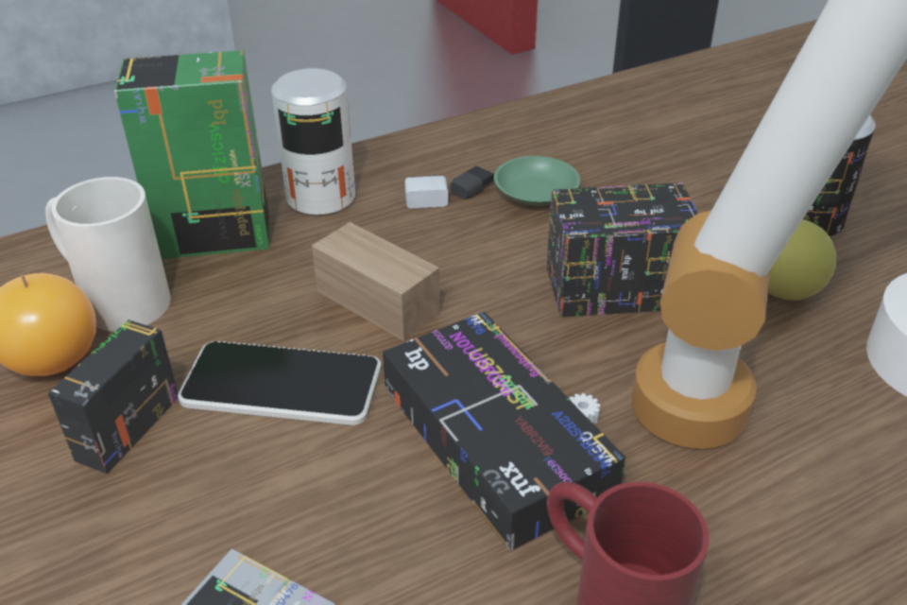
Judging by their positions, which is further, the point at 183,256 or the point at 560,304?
the point at 183,256

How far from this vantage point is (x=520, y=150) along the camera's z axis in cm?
98.3

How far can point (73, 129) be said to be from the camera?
255.3 cm

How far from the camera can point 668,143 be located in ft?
3.261

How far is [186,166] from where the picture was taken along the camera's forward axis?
2.578ft

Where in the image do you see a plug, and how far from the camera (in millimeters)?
(470,182), 905 millimeters

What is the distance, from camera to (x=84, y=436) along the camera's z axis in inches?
24.74

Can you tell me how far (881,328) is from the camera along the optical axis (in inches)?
28.09

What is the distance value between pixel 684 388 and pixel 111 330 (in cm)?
45.2

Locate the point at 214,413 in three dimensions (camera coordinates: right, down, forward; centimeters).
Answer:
(-17.5, 8.1, 69.3)

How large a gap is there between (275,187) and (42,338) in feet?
1.018

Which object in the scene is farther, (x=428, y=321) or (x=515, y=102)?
(x=515, y=102)

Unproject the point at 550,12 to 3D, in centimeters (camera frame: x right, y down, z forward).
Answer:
(32.4, -96.8, 315.6)

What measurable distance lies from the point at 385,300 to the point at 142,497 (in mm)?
231

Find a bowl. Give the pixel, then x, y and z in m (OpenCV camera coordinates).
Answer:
(535, 179), at (0.081, -0.122, 0.933)

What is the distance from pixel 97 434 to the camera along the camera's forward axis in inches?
24.68

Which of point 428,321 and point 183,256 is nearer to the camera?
point 428,321

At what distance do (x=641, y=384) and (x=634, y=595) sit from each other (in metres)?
0.197

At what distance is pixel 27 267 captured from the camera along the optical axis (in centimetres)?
83.2
